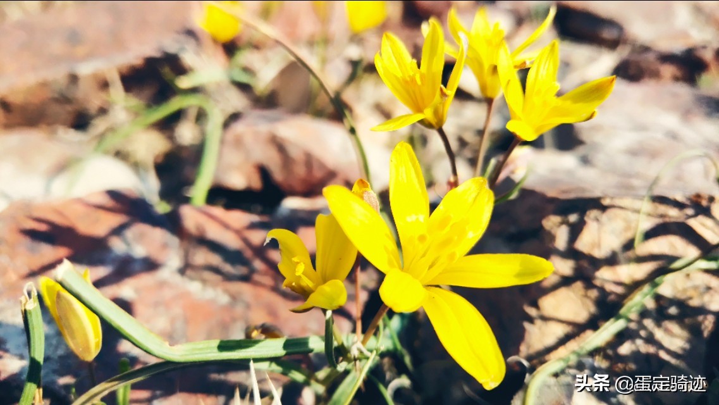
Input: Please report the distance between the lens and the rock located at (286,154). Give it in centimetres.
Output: Somewhere near 20.1 centimetres.
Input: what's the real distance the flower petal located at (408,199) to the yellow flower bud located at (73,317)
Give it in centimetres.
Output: approx 6.6 centimetres
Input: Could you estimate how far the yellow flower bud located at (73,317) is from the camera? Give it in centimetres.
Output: It's roughly 10.5 centimetres from the lens.
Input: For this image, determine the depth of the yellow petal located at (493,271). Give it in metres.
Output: The depth is 0.105 metres.
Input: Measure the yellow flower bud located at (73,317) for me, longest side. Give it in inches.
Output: Somewhere around 0.7 inches.
